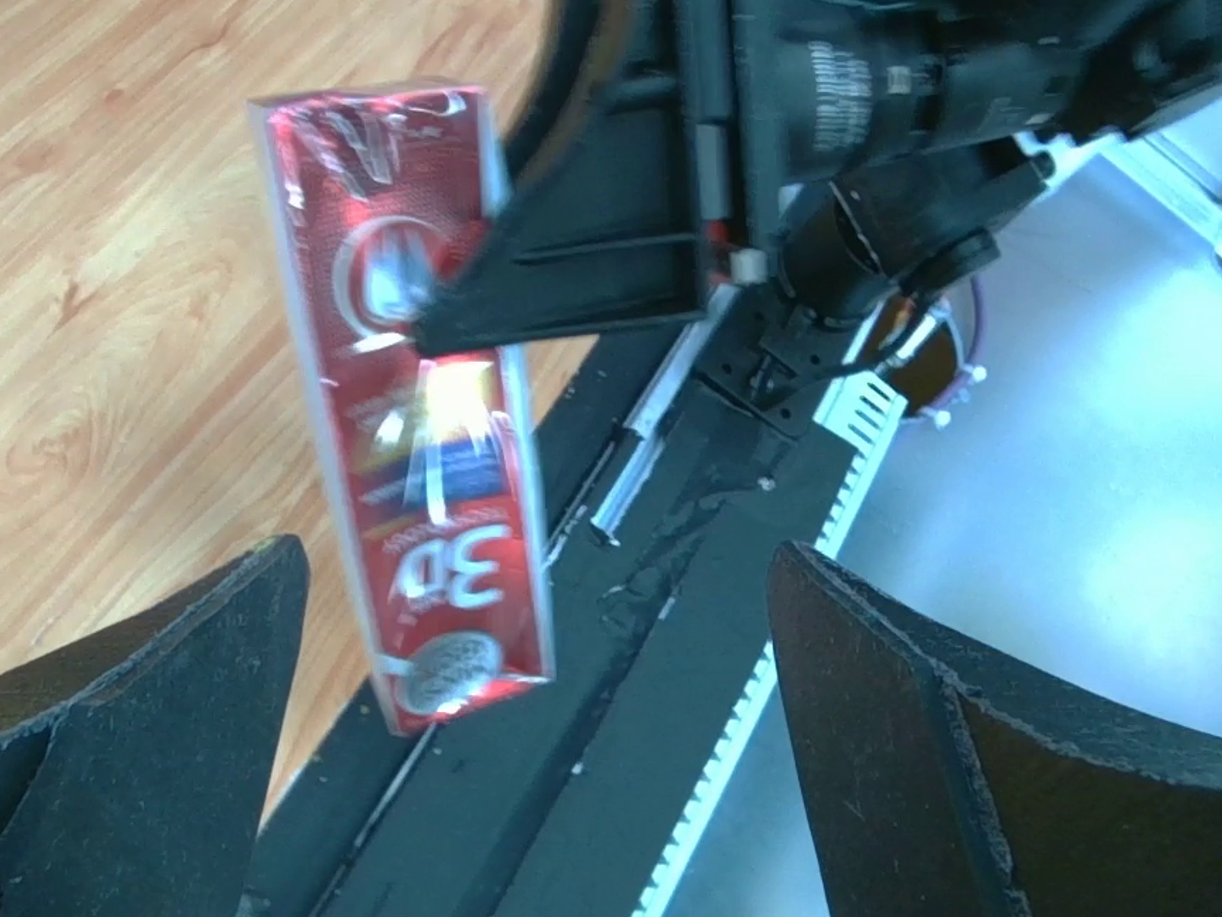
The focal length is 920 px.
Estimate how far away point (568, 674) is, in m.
0.424
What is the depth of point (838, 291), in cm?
48.9
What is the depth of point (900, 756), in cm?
9.6
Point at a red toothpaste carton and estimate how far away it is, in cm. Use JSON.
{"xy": [380, 156], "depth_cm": 23.9}
